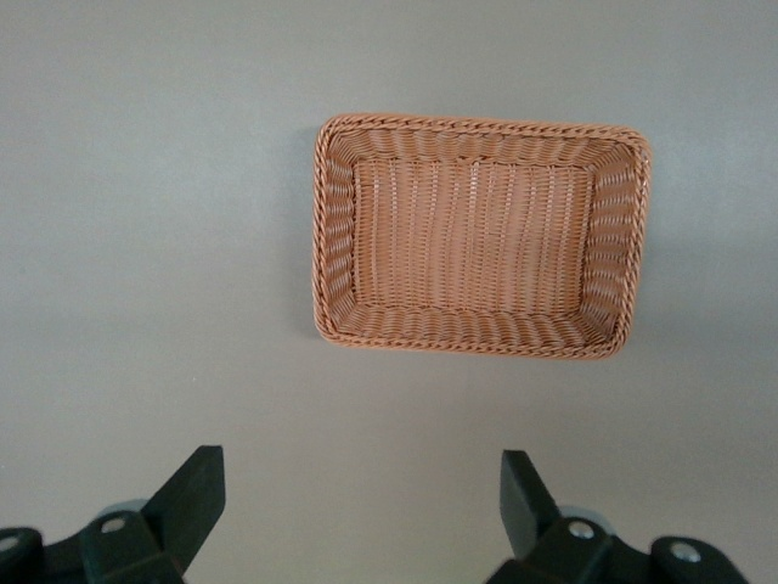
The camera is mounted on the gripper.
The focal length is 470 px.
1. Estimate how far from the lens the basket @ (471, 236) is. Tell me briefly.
21.8 inches or so.
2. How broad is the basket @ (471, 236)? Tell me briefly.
Close to 9.6 inches.
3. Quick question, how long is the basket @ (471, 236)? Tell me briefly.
Estimated 13.5 inches.
